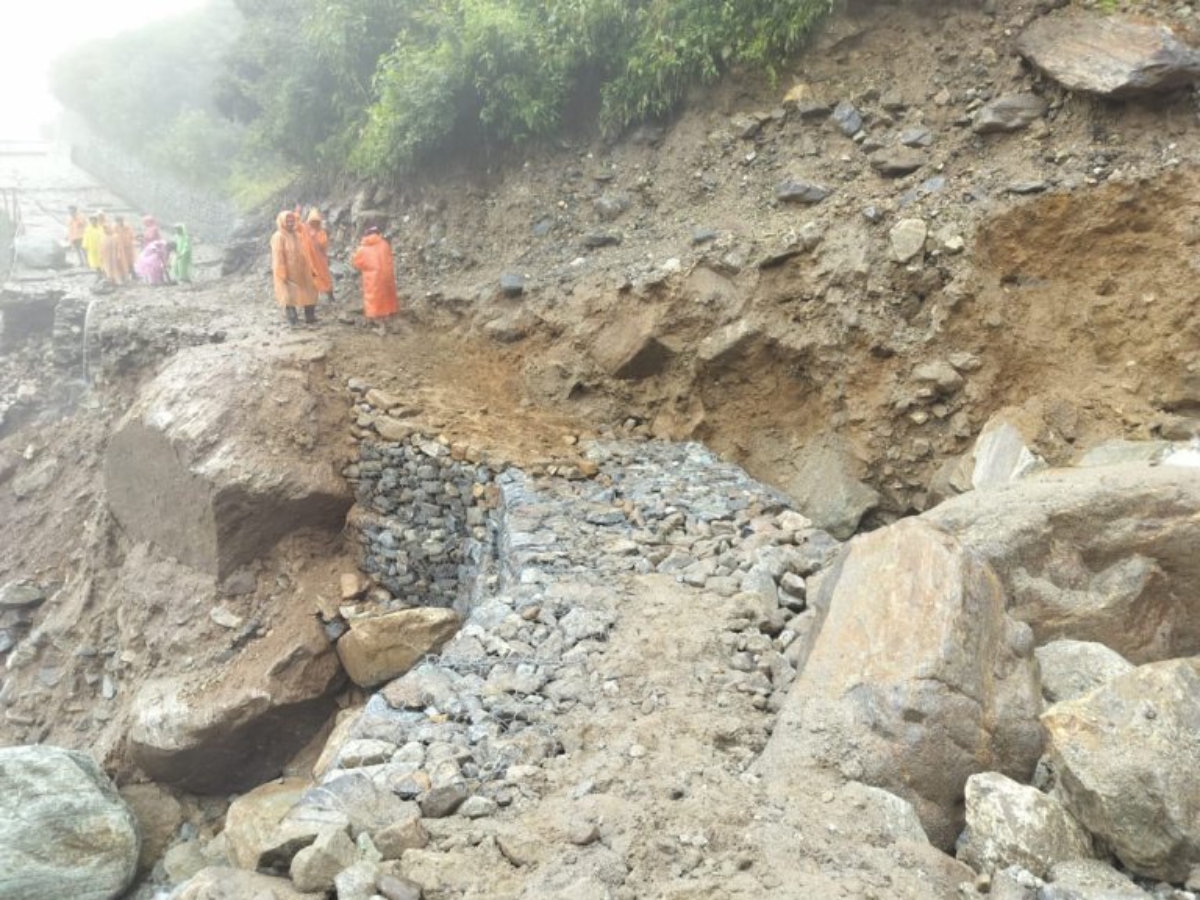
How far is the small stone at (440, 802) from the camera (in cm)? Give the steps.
Endpoints: (418, 805), (468, 795)
Real size ≈ 21.0 cm
Size in pixels = √((468 − 418)² + (805 − 795)²) = 51 px
Focal length ≈ 820 px
Distance from the camera = focal length × real size ÷ size in pixels = 820 × 21.0 ÷ 51 = 337.6 cm
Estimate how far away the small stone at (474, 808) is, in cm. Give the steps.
Endpoints: (459, 807), (498, 807)
Real size ≈ 16.1 cm
Size in pixels = 498 − 459 = 39 px
Distance from the camera = focal length × real size ÷ size in pixels = 820 × 16.1 ÷ 39 = 338.5 cm
